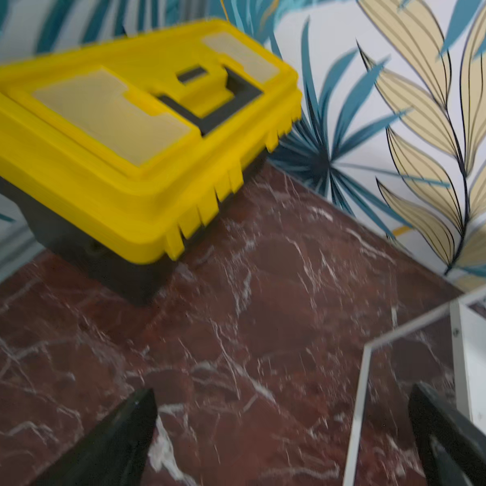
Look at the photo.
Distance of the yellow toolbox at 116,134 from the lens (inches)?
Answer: 8.2
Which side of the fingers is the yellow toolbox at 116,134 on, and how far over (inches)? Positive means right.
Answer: -5.0
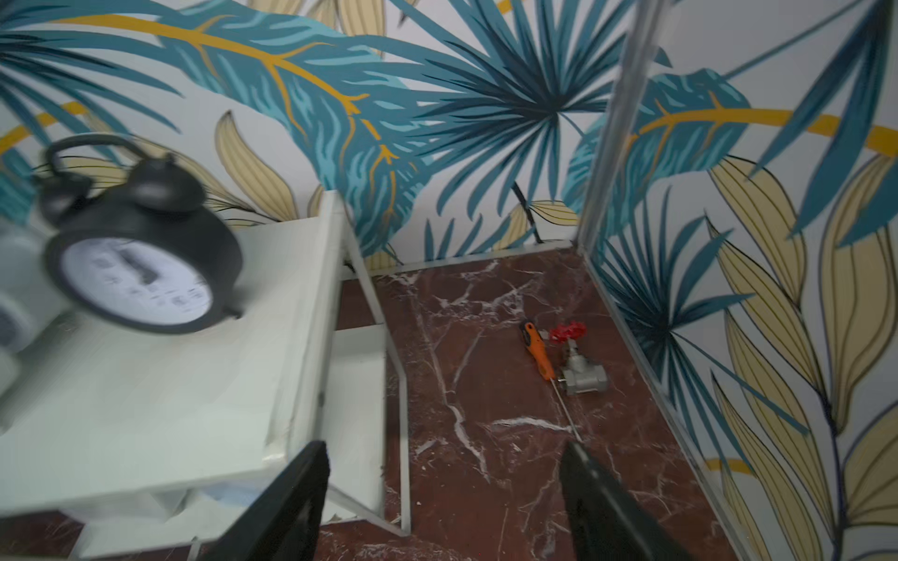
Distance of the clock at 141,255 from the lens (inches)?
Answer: 7.4
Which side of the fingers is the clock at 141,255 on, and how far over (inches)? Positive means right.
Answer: -7.1
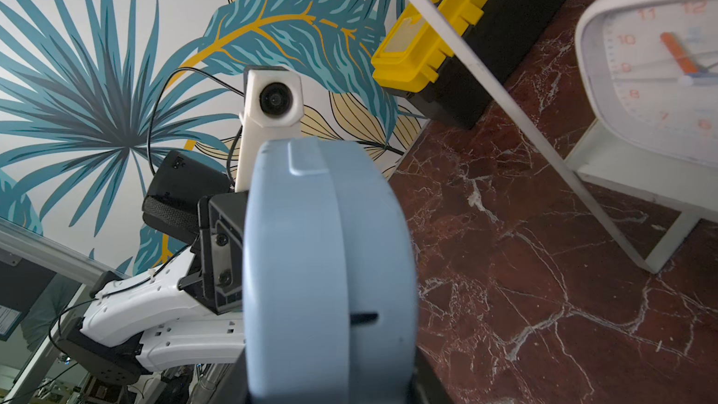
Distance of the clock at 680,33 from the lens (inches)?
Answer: 5.4
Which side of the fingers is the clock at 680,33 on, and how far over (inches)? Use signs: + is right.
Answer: 6.0
